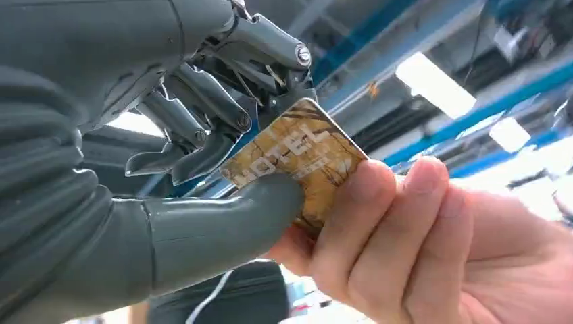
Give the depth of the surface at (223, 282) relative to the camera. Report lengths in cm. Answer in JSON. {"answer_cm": 47.2}
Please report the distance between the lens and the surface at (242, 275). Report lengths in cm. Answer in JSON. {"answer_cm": 49.2}
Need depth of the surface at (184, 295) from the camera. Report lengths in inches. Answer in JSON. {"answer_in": 17.7}
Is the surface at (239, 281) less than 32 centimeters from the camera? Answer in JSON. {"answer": false}
